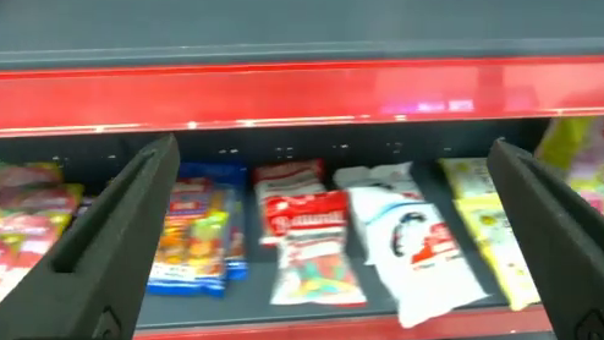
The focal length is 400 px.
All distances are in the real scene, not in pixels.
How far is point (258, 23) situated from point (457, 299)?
0.439 metres

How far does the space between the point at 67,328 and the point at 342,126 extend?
1.988 feet

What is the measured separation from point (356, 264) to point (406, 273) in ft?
0.245

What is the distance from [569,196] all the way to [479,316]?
1.678ft

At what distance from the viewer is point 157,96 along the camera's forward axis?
246 millimetres

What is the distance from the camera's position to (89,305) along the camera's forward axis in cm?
7.3

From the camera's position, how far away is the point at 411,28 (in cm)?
27.4

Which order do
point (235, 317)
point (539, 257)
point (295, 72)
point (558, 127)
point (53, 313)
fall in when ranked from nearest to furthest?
point (53, 313) < point (539, 257) < point (295, 72) < point (235, 317) < point (558, 127)

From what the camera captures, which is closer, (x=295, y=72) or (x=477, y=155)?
(x=295, y=72)

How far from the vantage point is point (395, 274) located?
1.803 ft

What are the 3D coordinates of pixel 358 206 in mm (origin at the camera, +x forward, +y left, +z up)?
(576, -81, -51)

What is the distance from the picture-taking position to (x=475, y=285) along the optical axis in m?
0.547

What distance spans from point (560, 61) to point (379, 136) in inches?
16.82

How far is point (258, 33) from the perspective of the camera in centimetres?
26.8

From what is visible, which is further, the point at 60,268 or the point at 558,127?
the point at 558,127

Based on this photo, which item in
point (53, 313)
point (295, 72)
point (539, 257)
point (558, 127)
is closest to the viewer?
point (53, 313)

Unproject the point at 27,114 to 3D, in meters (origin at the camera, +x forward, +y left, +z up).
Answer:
(0.247, 0.168, 0.034)

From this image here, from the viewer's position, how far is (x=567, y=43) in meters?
0.257

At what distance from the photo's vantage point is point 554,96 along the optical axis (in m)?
0.261

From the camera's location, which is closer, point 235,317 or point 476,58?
point 476,58

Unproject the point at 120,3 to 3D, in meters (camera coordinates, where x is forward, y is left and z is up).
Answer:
(0.306, 0.138, 0.127)

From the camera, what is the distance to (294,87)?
24.8 cm

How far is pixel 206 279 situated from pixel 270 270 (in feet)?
0.303
